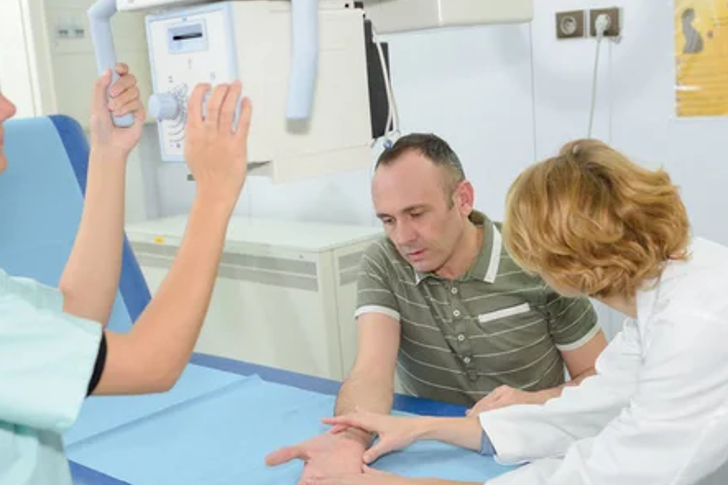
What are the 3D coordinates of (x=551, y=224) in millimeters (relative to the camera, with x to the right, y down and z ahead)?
(236, -23, 1168)

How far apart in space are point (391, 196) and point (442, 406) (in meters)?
0.41

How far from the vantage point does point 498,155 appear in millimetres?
2457

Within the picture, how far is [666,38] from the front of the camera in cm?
211

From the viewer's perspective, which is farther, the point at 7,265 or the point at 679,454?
the point at 7,265

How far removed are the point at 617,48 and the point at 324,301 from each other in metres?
1.01

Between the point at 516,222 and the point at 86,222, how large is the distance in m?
0.63

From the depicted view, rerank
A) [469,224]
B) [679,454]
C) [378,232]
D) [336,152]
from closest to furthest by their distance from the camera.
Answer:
[679,454] < [336,152] < [469,224] < [378,232]

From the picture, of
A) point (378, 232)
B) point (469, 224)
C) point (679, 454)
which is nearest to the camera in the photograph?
point (679, 454)

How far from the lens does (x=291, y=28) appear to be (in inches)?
50.1

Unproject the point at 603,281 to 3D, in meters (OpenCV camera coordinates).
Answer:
(0.30, 0.05, 1.18)

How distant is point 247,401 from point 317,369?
2.98 ft

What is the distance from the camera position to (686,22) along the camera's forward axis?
6.82ft

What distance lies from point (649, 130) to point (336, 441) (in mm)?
1203

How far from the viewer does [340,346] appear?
2606mm

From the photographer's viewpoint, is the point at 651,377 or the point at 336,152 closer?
the point at 651,377

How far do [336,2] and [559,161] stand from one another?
1.32 ft

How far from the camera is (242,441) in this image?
4.98 ft

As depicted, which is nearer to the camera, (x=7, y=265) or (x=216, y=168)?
(x=216, y=168)

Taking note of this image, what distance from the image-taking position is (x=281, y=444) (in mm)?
1499

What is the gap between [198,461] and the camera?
1.45 metres

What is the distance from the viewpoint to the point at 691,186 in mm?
2146

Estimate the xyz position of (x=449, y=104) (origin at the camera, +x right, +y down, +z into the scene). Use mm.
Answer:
(233, -377, 2531)
